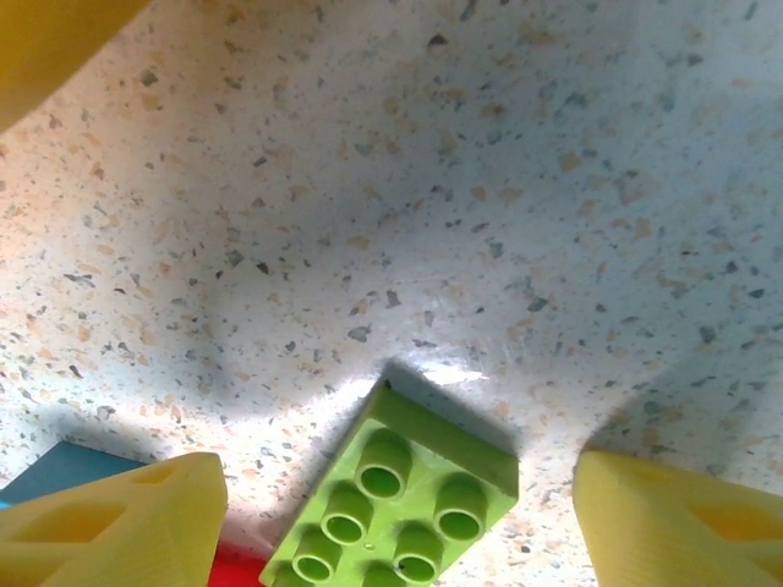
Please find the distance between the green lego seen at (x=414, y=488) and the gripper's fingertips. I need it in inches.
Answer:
roughly 0.2 inches
